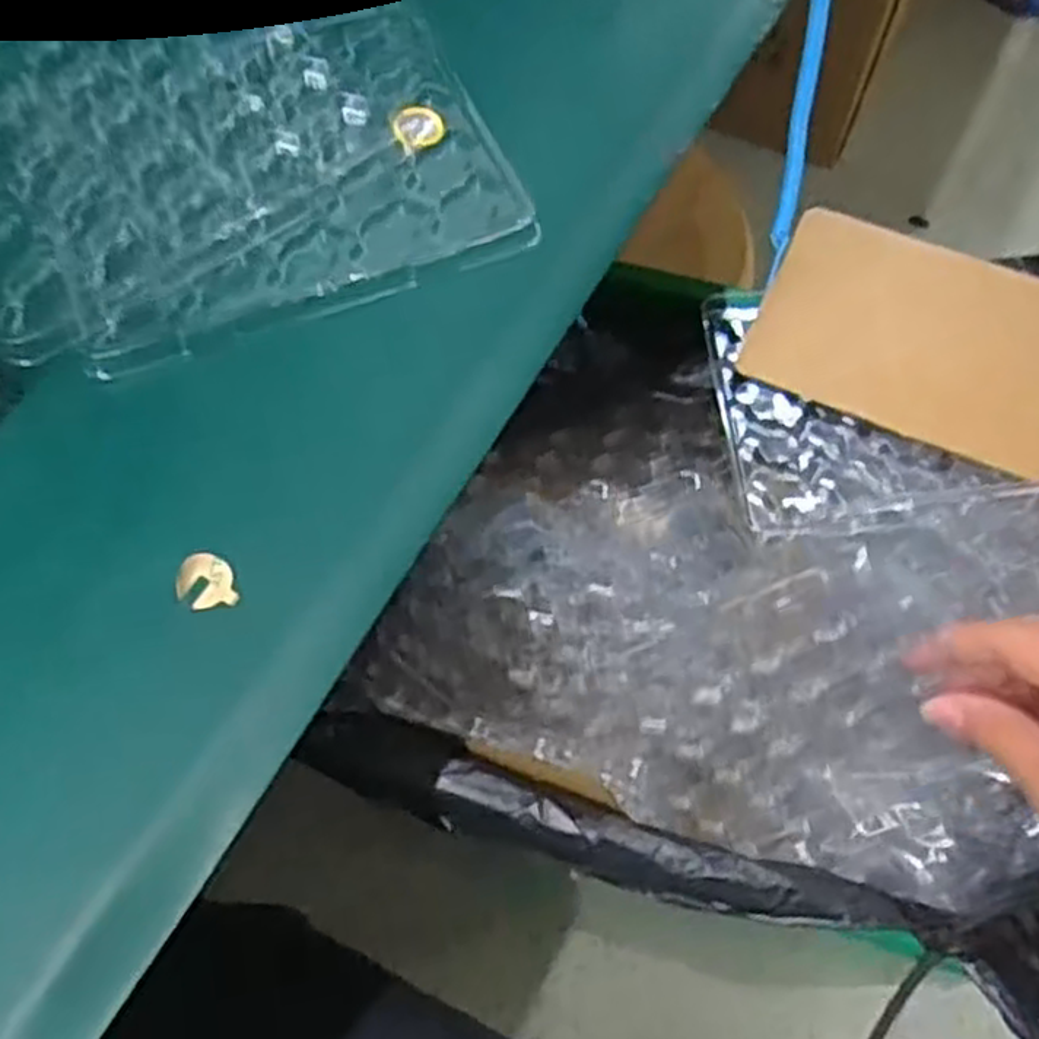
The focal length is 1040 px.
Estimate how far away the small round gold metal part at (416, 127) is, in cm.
41.2
